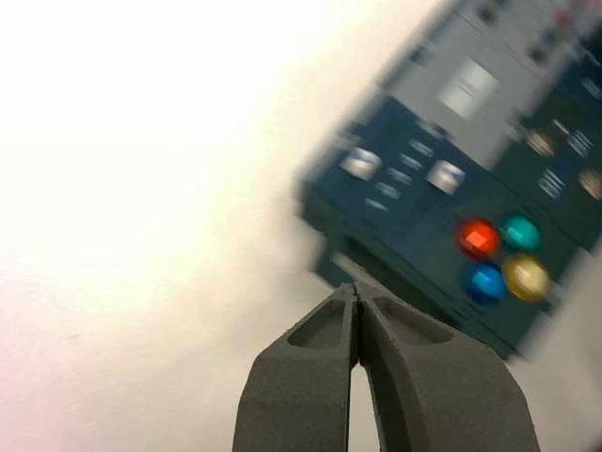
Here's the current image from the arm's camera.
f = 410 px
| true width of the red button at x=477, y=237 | 3.3 cm. |
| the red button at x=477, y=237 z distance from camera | 30.9 cm. |
